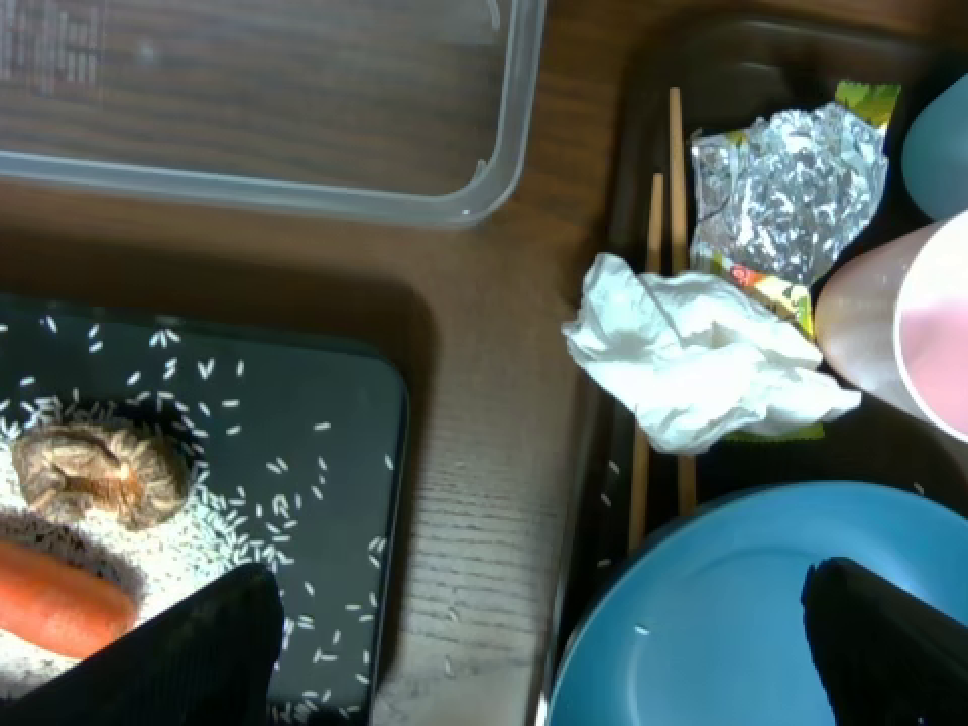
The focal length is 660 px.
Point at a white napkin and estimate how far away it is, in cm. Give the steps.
Position in the image: (694, 355)
Opposite edges: (597, 260), (773, 435)
Span in pixels = sqrt((773 - 597)**2 + (435 - 260)**2) = 248 px
Real span ~ 9.7 cm
Distance from the camera = focal length * real span / span in pixels = 660 * 9.7 / 248 = 25.8 cm
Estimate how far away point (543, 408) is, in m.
0.282
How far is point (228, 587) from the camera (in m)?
0.082
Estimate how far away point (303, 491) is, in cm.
27.7
